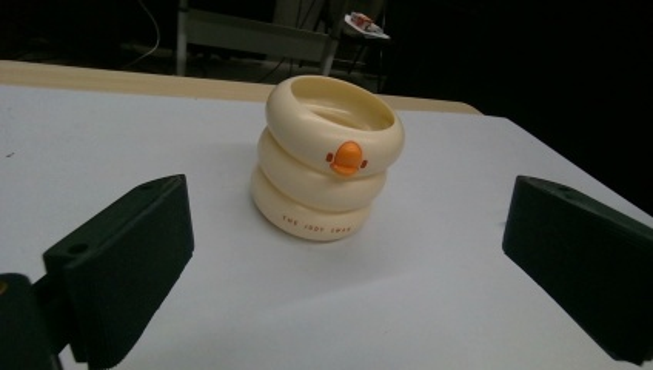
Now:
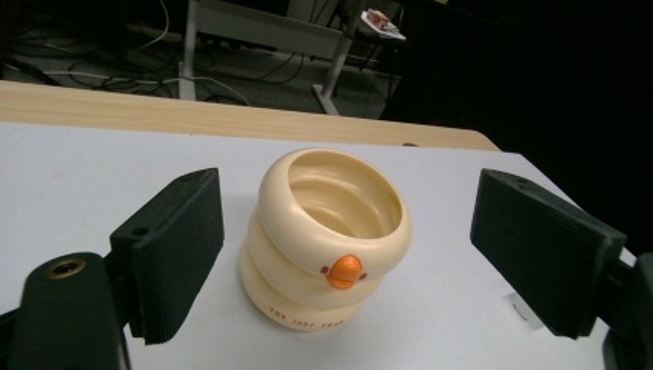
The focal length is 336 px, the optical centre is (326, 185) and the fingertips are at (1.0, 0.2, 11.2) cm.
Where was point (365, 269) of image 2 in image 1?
[365, 156]
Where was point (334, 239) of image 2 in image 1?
[337, 132]
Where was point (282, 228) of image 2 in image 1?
[290, 130]
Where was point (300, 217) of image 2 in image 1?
[306, 119]
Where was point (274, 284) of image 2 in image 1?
[284, 189]
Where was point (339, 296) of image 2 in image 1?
[345, 195]
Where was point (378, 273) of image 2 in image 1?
[378, 167]
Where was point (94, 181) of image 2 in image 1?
[109, 131]
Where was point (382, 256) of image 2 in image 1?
[380, 149]
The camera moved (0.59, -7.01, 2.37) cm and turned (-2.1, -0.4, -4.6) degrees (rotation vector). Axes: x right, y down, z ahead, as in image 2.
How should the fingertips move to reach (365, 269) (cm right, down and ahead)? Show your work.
Same point in image 1: (365, 156)
Lens distortion: small
With the camera's turn undone = (365, 156) rotated by (2.1, 0.4, 4.6) degrees = (370, 147)
Disparity in y = 147 − 269 = -122 px
Pixels from centre = 147 − 185 = -38 px
Depth = (focal length × move down − pixels from centre × move ahead) / disparity = (336 × (-7.01) − (-38) × 2.37) / (-122) = (-2355.36 − (-90.06)) / (-122) = -2265.3 / (-122) = 18.6 cm
Right of the camera = (x − centre x) × depth / focal length = (365 − 326) × 18.6 / 336 = 2.2 cm
Down from the camera = (y − centre y) × depth / focal length = (269 − 185) × 18.6 / 336 = 4.7 cm
Offset = (right, down, depth) − fingertips = (2.2, 4.7, 18.6) − (1.0, 0.2, 11.2) = (1.2, 4.5, 7.4) cm
If I closed now, would that point be between the fingertips? no
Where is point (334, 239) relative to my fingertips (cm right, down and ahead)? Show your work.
Same point in image 1: (337, 132)
Lens distortion: small
With the camera's turn undone = (337, 132) rotated by (2.1, 0.4, 4.6) degrees = (344, 120)
Disparity in y = 120 − 239 = -119 px
Pixels from centre = 120 − 185 = -65 px
Depth = (focal length × move down − pixels from centre × move ahead) / disparity = (336 × (-7.01) − (-65) × 2.37) / (-119) = (-2355.36 − (-154.05)) / (-119) = -2201.31 / (-119) = 18.5 cm
Right of the camera = (x − centre x) × depth / focal length = (334 − 326) × 18.5 / 336 = 0.4 cm
Down from the camera = (y − centre y) × depth / focal length = (239 − 185) × 18.5 / 336 = 3.0 cm
Offset = (right, down, depth) − fingertips = (0.4, 3.0, 18.5) − (1.0, 0.2, 11.2) = (-0.6, 2.8, 7.3) cm
If I closed now, would that point be between the fingertips? no
